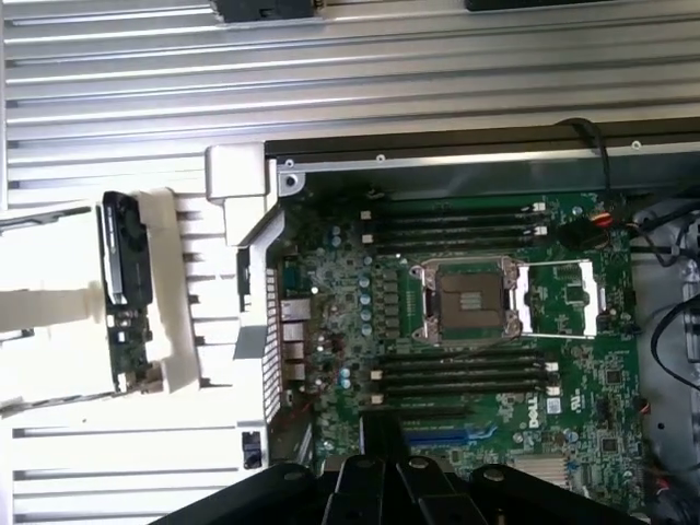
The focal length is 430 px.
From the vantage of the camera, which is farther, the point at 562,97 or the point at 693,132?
the point at 562,97

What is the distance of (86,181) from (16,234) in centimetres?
8.2

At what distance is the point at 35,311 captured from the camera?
0.34 m

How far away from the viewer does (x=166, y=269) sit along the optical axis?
1.318 feet

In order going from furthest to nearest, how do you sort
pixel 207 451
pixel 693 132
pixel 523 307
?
1. pixel 207 451
2. pixel 523 307
3. pixel 693 132

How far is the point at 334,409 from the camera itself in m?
0.38

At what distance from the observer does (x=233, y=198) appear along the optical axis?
0.24 meters

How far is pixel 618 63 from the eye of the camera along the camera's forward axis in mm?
398

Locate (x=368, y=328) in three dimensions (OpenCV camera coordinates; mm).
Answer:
(16, 53, 375)

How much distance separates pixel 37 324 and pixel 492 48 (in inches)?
18.29

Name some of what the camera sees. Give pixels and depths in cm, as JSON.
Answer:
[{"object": "white rack", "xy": [181, 294], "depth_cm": 40.5}, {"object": "ram", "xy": [459, 388], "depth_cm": 37.5}]

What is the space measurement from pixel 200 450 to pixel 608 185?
39.2 cm

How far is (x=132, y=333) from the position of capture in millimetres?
350

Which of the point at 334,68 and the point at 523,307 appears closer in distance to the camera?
the point at 523,307

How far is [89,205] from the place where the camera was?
1.256ft

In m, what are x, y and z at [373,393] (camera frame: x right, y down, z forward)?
(0.021, 0.109, 0.373)

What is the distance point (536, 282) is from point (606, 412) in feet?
0.42

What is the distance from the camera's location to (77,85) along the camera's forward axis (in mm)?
421
